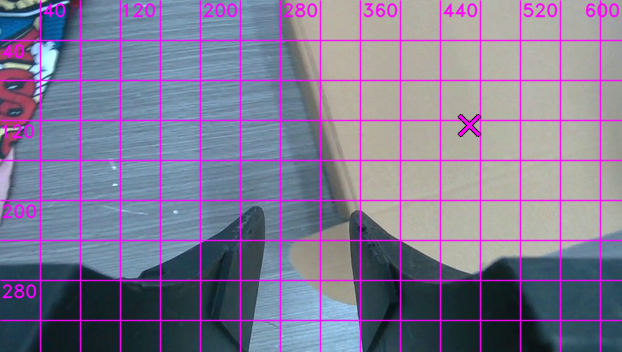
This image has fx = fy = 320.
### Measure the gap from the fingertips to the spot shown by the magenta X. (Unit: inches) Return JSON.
{"value_in": 5.6}

